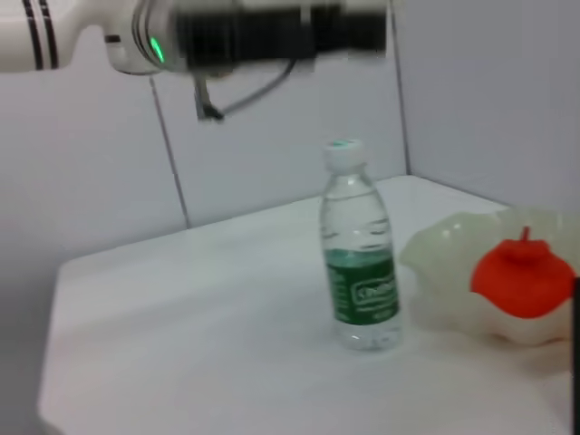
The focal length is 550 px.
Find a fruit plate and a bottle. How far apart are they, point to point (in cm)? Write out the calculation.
Fruit plate: pixel (453, 273), depth: about 54.8 cm
Bottle: pixel (362, 247), depth: about 43.8 cm
Difference across the image: about 10.8 cm
Depth difference = 54.8 - 43.8 = 11.0 cm
Straight-line distance = sqrt(difference across the image^2 + depth difference^2) = sqrt(10.8^2 + 11.0^2) = 15.4 cm
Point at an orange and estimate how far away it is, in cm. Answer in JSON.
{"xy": [521, 276], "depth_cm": 44.9}
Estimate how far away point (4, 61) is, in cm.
42.5
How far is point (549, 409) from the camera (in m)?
0.38
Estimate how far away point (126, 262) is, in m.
0.77
